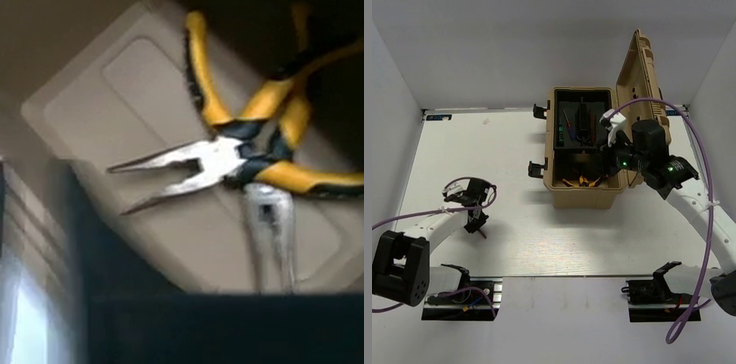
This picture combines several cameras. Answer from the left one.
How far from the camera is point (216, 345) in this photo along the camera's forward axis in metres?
0.04

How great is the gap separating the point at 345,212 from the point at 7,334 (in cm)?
20.2

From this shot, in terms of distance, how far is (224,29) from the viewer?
401 mm

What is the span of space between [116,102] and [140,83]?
18 mm

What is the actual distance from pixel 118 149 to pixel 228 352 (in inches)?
14.07

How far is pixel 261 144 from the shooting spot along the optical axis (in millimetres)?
382

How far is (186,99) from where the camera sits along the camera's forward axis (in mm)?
402

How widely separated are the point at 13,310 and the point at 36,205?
0.18m

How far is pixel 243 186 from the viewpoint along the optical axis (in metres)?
0.39

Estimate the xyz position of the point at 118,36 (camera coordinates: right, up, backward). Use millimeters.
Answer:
(-38, 88, -406)

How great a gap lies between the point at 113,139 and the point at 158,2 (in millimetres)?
87

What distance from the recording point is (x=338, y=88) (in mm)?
391

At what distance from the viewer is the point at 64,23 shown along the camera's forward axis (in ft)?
1.15

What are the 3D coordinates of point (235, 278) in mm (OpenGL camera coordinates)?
(27, -52, -393)

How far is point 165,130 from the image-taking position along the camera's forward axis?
15.77 inches

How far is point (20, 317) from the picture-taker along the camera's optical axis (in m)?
0.40

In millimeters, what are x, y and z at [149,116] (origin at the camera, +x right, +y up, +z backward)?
(-19, 38, -402)
